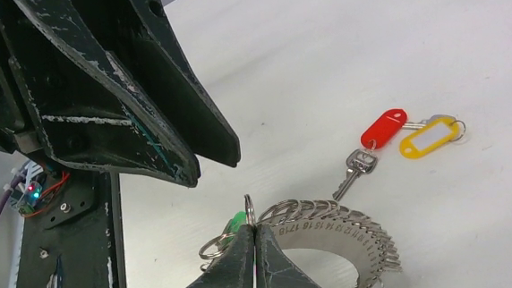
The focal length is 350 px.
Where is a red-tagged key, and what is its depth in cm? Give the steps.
Location: (383, 131)
Edge pixels: (375, 120), (392, 137)
Size in pixels = √((392 - 375)² + (137 - 120)²) = 24 px
Physical size ≈ 2.2 cm
Distance = focal length × physical size / size in pixels = 350 × 2.2 / 24 = 32.1 cm
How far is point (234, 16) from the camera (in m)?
0.48
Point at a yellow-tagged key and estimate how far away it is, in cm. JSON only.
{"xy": [430, 139], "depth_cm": 28.2}
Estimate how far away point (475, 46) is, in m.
0.32
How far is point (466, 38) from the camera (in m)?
0.32
